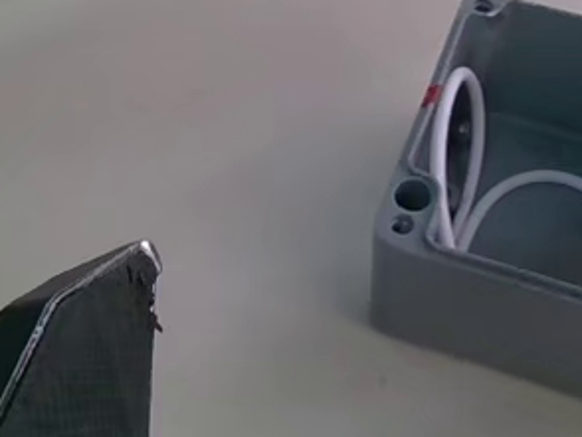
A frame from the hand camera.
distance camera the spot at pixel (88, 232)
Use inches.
Approximately 8.5 in
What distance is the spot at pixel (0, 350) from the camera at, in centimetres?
Approximately 7.5 cm
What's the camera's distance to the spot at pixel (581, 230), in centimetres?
Approximately 19.7 cm
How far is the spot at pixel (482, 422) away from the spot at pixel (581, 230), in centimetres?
Approximately 5.5 cm
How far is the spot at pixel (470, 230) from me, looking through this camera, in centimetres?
Approximately 19.6 cm
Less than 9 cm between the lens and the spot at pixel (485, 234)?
No
